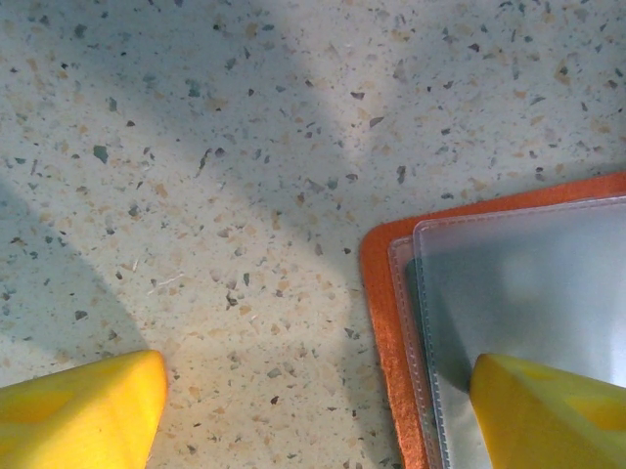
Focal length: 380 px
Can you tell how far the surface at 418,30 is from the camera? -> 9.2 centimeters
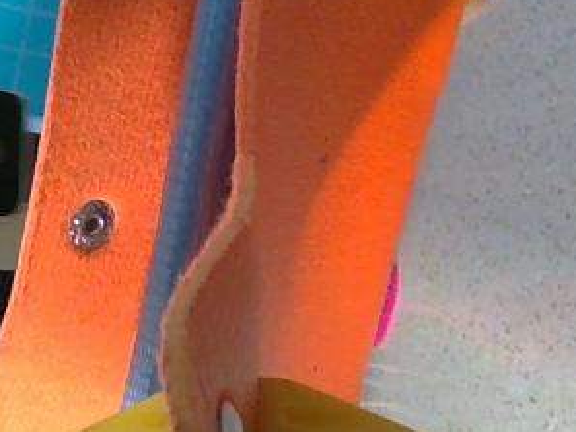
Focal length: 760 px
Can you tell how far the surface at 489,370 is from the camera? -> 40.9 centimeters
